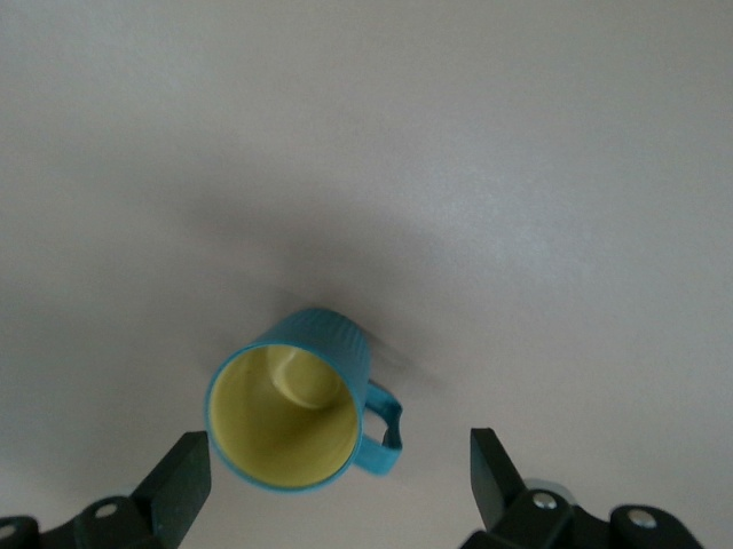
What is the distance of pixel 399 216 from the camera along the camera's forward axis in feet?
0.957

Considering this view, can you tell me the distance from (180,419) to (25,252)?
0.163m

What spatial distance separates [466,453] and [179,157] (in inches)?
11.21

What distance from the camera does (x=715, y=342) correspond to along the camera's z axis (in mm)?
288

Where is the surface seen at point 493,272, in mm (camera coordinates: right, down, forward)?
(82, -2, 292)

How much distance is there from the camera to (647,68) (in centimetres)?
26.8

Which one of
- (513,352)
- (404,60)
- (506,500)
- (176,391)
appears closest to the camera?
(506,500)

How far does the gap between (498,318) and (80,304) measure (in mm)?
296

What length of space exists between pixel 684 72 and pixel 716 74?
18 millimetres

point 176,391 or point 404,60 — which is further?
point 176,391

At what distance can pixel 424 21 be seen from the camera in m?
0.274

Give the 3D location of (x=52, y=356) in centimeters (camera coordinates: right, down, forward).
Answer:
(-23.5, 5.9, 32.4)

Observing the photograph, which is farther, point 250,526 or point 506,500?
point 250,526

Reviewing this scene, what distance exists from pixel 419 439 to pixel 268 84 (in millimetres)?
262

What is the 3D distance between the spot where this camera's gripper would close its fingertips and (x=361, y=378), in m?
0.087

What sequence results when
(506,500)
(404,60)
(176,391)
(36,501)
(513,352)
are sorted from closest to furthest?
1. (506,500)
2. (404,60)
3. (513,352)
4. (176,391)
5. (36,501)

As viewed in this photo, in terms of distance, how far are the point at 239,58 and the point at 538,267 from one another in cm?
23.7

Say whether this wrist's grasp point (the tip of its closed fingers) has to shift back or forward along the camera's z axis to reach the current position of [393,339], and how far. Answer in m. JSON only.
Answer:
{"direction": "forward", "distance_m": 0.140}

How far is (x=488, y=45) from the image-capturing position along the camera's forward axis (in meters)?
0.273

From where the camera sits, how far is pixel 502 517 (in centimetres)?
10.1

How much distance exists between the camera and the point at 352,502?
323 mm

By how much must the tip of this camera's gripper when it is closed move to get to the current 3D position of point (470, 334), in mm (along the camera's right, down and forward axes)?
(79, -20, 135)

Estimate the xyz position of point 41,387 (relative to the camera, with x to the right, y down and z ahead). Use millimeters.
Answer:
(-245, 83, 329)

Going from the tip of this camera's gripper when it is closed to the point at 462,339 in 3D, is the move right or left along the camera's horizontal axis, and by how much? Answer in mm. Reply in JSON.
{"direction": "right", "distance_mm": 74}

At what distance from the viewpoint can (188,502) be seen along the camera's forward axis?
0.431 feet

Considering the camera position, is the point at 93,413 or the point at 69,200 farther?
the point at 93,413

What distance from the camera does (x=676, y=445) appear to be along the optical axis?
29.9 cm
